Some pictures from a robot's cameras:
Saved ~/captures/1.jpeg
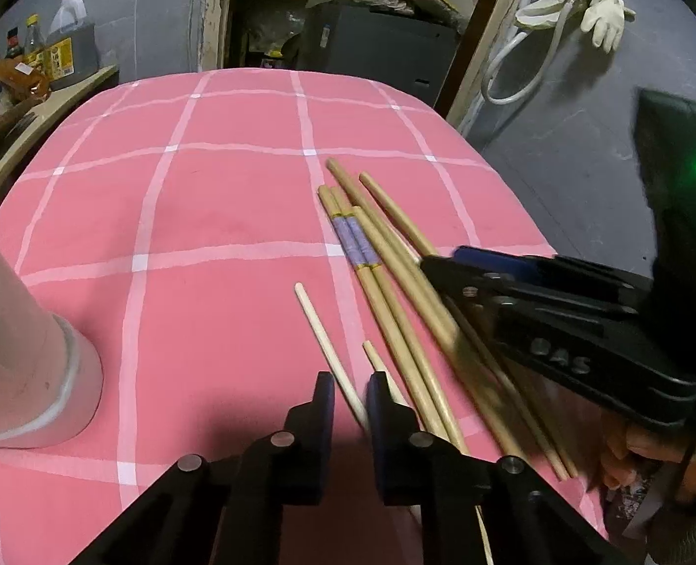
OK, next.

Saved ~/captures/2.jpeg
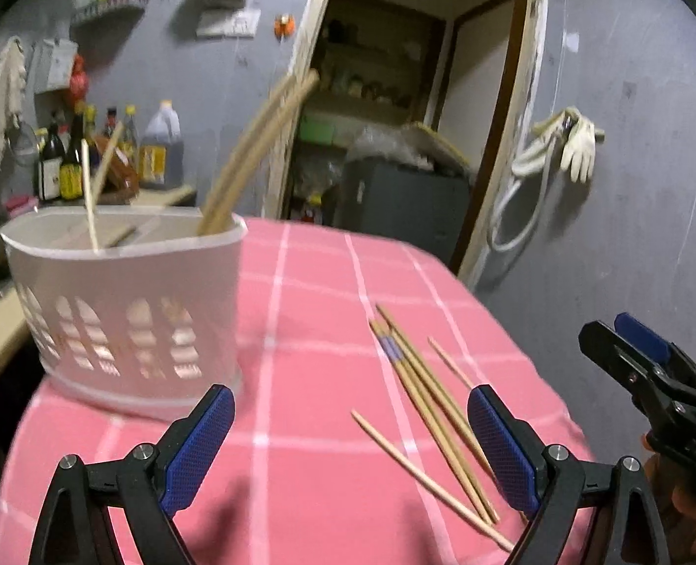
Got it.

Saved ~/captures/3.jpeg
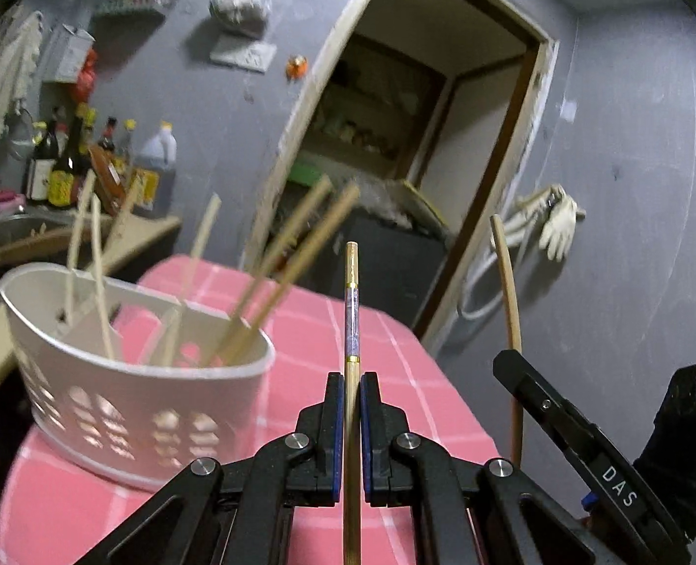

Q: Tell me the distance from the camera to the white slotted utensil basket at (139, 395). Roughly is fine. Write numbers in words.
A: five inches
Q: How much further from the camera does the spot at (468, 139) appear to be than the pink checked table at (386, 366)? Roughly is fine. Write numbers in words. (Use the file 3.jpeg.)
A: forty-two inches
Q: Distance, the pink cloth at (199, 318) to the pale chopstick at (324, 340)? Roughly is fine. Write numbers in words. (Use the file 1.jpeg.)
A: two inches
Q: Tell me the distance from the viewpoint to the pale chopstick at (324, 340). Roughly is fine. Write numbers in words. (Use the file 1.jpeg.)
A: five inches
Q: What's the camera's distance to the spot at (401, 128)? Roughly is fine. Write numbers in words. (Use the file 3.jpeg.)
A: seventy-nine inches
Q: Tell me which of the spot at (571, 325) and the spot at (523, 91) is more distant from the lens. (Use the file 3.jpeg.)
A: the spot at (523, 91)
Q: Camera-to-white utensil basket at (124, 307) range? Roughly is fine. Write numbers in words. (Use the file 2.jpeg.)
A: five inches
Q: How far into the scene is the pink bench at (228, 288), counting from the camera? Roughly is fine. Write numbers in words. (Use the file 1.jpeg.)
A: five inches
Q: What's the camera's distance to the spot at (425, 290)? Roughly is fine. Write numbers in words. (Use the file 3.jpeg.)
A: fifty-eight inches
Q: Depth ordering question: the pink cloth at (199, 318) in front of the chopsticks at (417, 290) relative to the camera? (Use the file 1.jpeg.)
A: yes
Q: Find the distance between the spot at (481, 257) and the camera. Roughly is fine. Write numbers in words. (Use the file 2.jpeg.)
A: forty inches
